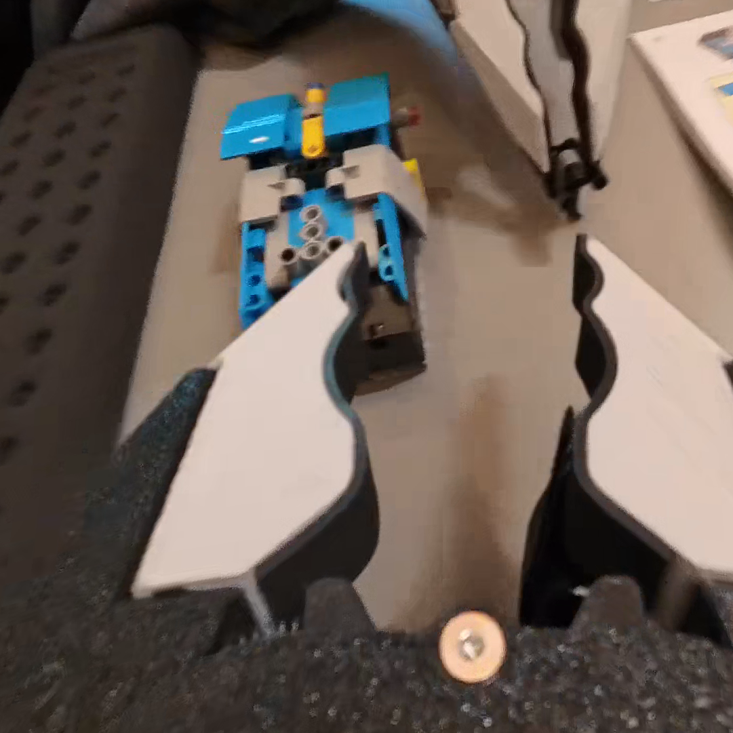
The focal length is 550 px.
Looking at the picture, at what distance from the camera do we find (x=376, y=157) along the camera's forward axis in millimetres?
194

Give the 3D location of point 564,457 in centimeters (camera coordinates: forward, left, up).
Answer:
(17.8, -6.8, -3.0)

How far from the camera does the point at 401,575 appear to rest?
0.183 m

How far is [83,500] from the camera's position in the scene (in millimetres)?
217

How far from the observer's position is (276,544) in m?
0.071

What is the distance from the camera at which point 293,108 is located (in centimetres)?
21.8

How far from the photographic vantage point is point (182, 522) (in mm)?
76

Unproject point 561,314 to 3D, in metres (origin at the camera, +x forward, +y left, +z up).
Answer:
(0.200, -0.077, 0.021)

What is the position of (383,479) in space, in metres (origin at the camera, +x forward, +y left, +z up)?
(0.197, -0.009, -0.037)

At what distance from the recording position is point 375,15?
31.6 cm

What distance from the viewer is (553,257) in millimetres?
212

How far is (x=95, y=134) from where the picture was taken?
296 mm
